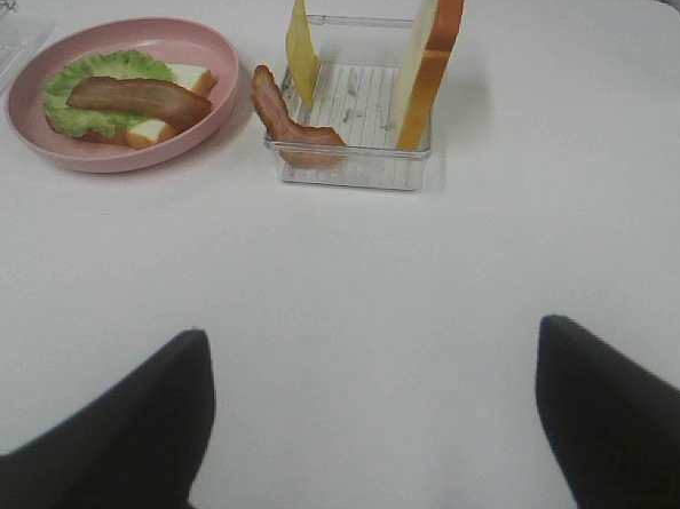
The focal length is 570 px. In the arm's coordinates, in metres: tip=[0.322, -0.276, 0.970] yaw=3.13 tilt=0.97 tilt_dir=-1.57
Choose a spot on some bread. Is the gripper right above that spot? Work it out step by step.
Bread: at (428, 56)
Where the gripper would land: below the picture
Offset right in the picture ≈ 0.050 m
Offset up in the picture ≈ 0.295 m
Picture right, in the arm's axes = (cos(yaw), sin(yaw)) = (cos(3.13), sin(3.13)) = (-1.000, 0.012)
Picture up, in the arm's axes = (-sin(yaw), cos(yaw)) = (-0.012, -1.000)
Move = offset right × picture right + offset up × picture up = 0.050 × (-1.000, 0.012) + 0.295 × (-0.012, -1.000) = (-0.054, -0.294) m
New position = tip + move = (0.322, -0.276) + (-0.054, -0.294) = (0.268, -0.570) m
Length of the move = √((-0.054)² + (-0.294)²) = 0.299 m
Lined up (within 0.02 m)? 0.299 ≥ 0.02, so no
